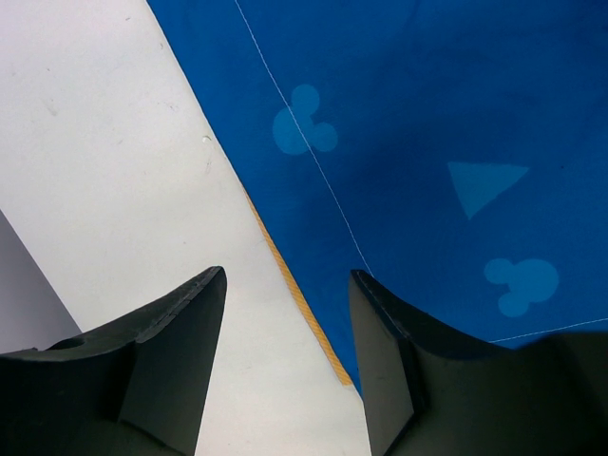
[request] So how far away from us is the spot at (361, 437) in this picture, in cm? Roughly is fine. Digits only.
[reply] 26
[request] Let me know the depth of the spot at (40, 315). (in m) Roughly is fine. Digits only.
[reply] 0.31
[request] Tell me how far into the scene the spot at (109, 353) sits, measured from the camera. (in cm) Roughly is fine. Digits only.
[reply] 6
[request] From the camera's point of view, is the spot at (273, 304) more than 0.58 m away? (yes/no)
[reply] no
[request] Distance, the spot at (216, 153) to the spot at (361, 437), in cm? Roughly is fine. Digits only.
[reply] 22
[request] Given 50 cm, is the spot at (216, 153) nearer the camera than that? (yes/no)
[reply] yes
